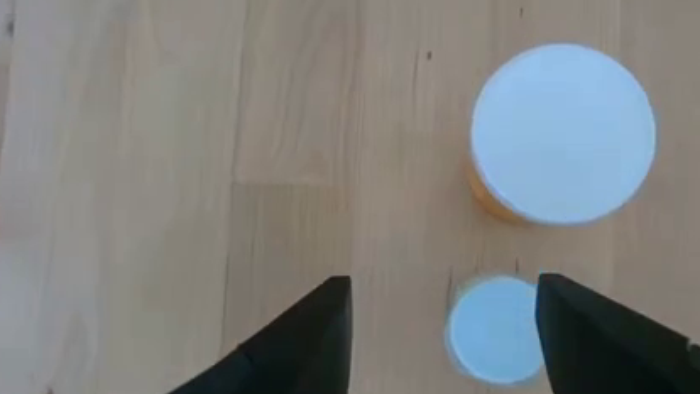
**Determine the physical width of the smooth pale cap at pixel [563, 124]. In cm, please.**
4.3

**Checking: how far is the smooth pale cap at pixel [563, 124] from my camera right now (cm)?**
13.2

